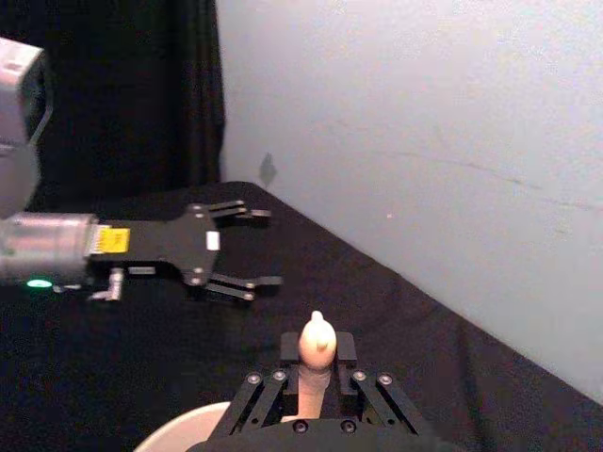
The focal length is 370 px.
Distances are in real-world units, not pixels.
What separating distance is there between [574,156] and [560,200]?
0.04m

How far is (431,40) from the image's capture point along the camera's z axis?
41.1 centimetres

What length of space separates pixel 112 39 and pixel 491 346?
850 mm

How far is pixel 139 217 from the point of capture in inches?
25.97

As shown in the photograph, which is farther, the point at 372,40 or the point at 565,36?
the point at 372,40

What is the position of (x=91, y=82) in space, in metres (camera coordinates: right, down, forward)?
(-0.426, -0.296, 0.754)

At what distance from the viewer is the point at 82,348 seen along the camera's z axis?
36.5cm

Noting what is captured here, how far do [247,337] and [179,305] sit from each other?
9.9cm

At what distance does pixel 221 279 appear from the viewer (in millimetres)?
291

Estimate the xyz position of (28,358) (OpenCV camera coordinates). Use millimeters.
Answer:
(-257, 125, 349)

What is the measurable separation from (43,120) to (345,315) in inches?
13.49

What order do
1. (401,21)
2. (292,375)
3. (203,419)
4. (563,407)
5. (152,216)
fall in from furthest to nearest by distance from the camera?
(152,216) → (401,21) → (563,407) → (203,419) → (292,375)

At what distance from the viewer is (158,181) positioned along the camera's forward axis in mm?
907

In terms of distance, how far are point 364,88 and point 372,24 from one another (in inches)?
3.13

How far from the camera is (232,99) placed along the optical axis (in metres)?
0.83

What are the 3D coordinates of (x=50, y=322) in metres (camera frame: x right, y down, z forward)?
(-0.268, 0.104, 0.395)

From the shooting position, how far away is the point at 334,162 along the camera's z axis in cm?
59.3

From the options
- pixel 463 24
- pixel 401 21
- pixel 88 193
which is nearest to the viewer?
pixel 463 24

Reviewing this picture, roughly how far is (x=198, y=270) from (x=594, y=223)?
33.9 centimetres

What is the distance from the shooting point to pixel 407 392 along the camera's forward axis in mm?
341

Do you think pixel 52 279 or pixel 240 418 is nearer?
pixel 240 418

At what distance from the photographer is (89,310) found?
1.373ft
